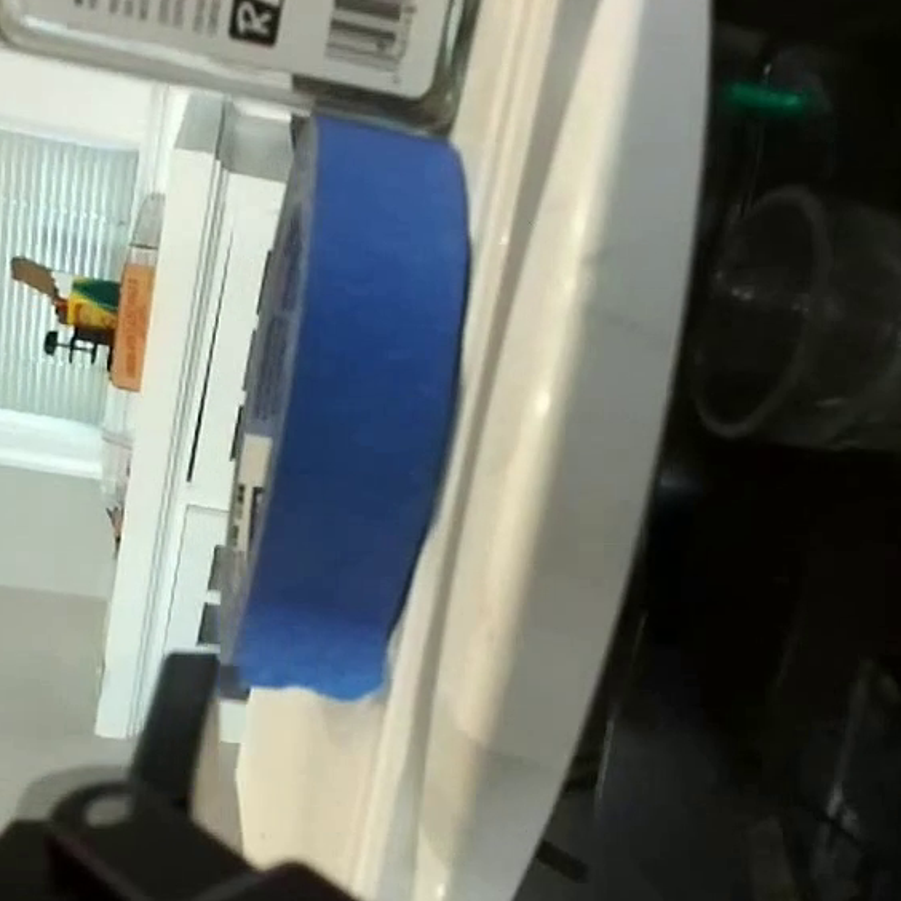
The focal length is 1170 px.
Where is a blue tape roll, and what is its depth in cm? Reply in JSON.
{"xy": [365, 286], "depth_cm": 18.9}
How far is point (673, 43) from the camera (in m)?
0.156
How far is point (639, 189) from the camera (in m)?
0.152
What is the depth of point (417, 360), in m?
0.187
